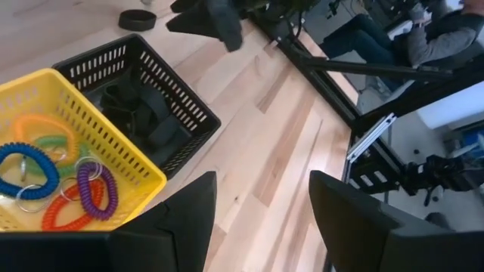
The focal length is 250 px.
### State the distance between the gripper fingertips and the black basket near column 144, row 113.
23.1 cm.

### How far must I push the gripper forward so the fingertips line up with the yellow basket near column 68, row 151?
12.7 cm.

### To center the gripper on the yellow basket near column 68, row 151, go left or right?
Left.

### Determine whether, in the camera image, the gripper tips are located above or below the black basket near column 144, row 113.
Below.

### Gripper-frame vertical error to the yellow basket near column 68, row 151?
4.0 cm down.

